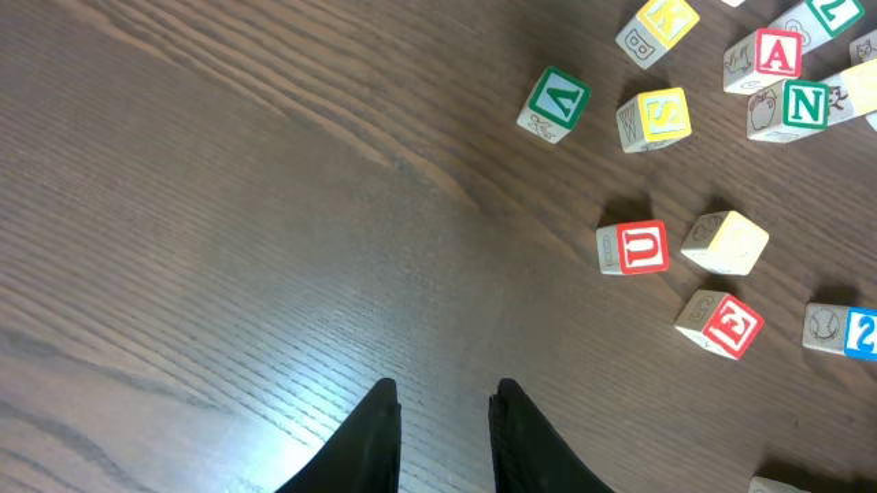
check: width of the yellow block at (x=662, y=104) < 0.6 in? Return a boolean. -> False
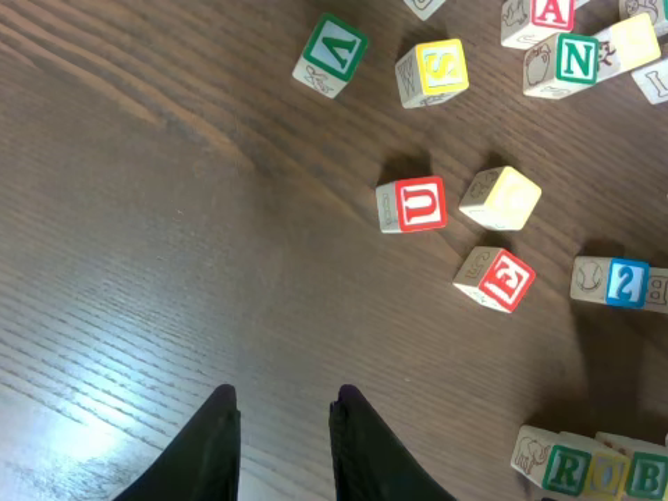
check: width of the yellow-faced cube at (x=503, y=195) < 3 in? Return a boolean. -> True
